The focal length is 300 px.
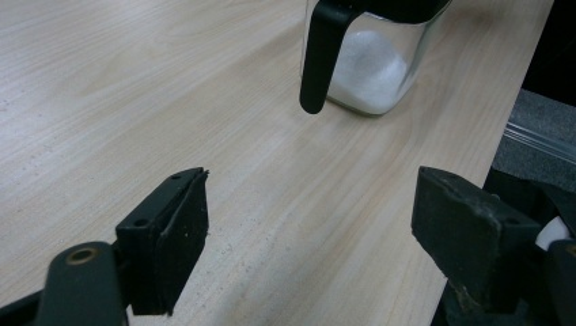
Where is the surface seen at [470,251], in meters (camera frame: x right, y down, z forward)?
(0.045, 0.022, 0.072)

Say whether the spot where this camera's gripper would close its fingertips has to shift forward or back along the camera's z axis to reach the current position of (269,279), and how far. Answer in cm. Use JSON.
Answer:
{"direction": "forward", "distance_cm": 1.8}

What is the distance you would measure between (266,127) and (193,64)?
0.086m

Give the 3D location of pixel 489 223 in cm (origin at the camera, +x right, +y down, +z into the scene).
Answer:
(4.5, 1.4, 6.6)

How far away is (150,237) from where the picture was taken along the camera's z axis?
63 millimetres

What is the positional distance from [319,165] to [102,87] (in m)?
0.159

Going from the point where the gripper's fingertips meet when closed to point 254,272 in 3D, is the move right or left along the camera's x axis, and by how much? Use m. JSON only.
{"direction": "left", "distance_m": 0.025}

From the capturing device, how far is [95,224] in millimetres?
142

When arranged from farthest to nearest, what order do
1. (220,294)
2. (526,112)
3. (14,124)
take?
(526,112) > (14,124) > (220,294)

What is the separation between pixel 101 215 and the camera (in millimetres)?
145

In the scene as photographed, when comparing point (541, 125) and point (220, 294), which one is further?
point (541, 125)

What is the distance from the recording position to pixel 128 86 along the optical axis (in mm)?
206

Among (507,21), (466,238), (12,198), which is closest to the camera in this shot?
(466,238)

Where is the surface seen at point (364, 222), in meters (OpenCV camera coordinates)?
(0.039, 0.030, 0.152)

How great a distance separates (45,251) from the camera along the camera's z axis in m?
0.132

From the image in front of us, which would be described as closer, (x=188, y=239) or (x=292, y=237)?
(x=188, y=239)

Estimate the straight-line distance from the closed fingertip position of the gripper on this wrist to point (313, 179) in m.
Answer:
0.053

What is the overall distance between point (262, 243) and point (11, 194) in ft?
0.428

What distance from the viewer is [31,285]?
4.87 inches

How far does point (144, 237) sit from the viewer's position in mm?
63

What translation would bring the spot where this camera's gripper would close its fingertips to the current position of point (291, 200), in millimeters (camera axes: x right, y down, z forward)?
(-8, 12, 44)

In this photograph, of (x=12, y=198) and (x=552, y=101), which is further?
(x=552, y=101)

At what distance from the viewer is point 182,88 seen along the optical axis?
20.7 centimetres

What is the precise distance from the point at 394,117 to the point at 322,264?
117mm

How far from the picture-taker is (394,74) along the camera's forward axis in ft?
0.571

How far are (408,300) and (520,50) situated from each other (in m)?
0.268

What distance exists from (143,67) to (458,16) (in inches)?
12.09
